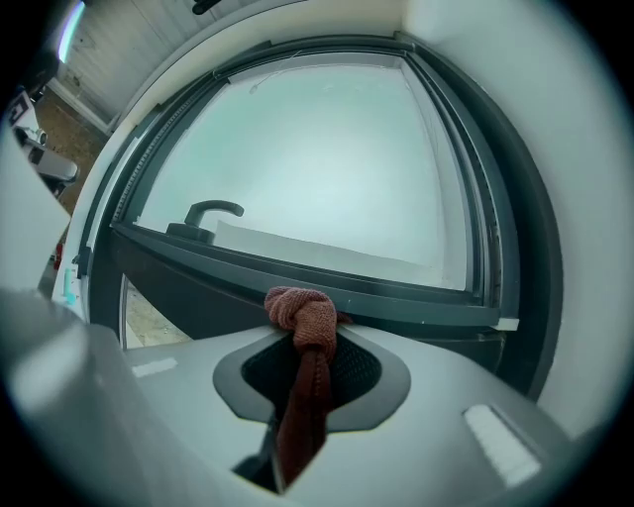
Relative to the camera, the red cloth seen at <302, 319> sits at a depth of 0.083 metres.
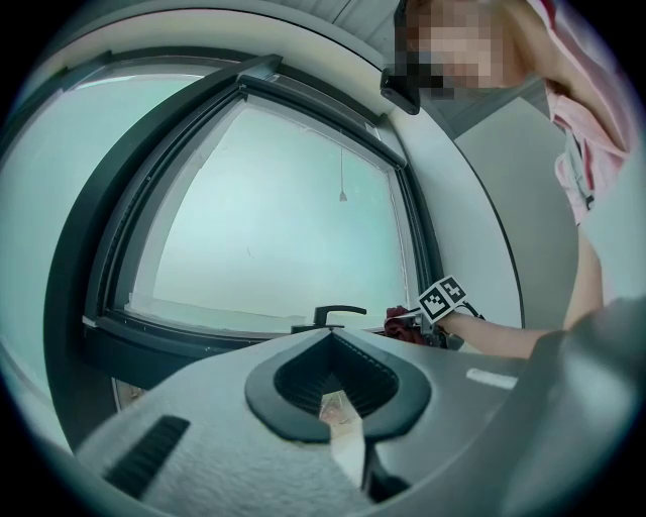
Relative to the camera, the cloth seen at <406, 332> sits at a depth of 0.349 metres.
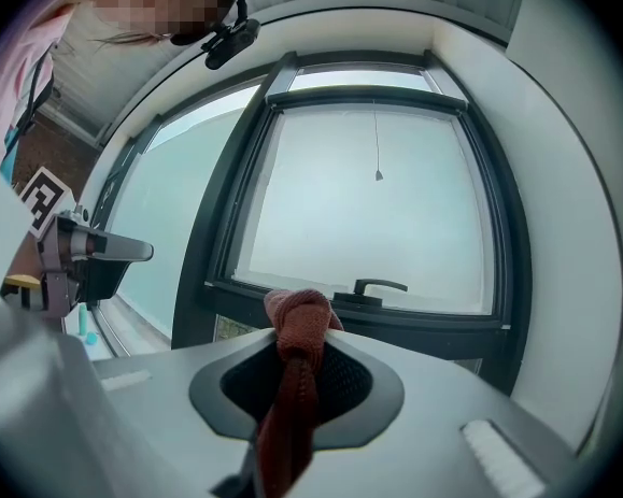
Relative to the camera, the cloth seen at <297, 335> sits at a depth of 0.076 metres.
